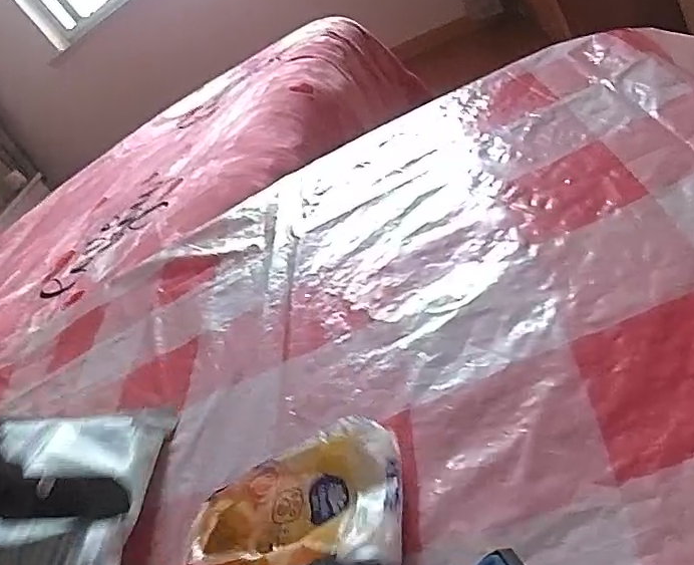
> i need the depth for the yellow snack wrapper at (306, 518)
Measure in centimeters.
Looks like 17.3 centimeters.
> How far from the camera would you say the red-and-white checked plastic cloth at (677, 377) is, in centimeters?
15.8 centimeters from the camera.
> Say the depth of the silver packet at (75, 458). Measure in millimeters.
It's about 222 millimeters away.
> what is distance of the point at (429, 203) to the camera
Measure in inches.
I'd say 11.8 inches.
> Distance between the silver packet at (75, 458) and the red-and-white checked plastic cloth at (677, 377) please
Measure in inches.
Around 8.6 inches.
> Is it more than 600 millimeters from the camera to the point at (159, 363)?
no
